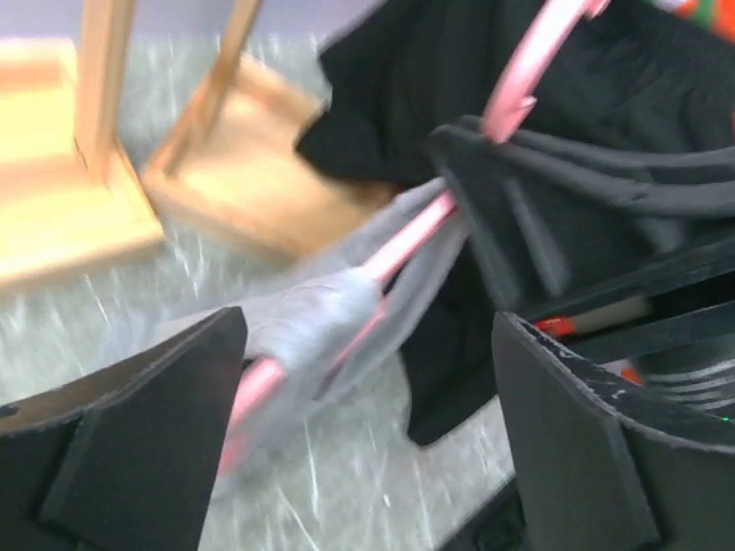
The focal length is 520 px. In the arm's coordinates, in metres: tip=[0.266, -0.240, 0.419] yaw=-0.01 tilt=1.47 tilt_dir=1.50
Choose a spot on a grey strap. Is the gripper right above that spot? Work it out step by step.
Grey strap: at (314, 317)
Spot straight below the gripper: (335, 346)
Error right in the picture ≈ -0.009 m
Error up in the picture ≈ 0.006 m
Picture right, in the arm's axes = (cos(yaw), sin(yaw)) = (cos(-0.01), sin(-0.01)) = (1.000, -0.010)
Picture up, in the arm's axes = (-sin(yaw), cos(yaw)) = (0.010, 1.000)
Move = error right * picture right + error up * picture up = -0.009 * (1.000, -0.010) + 0.006 * (0.010, 1.000) = (-0.009, 0.006) m
Target = tip + move = (0.266, -0.240) + (-0.009, 0.006) = (0.257, -0.234) m
Distance to move = sqrt((-0.009)^2 + 0.006^2) = 0.011 m
Lined up (within 0.02 m)? 0.011 < 0.02, so yes
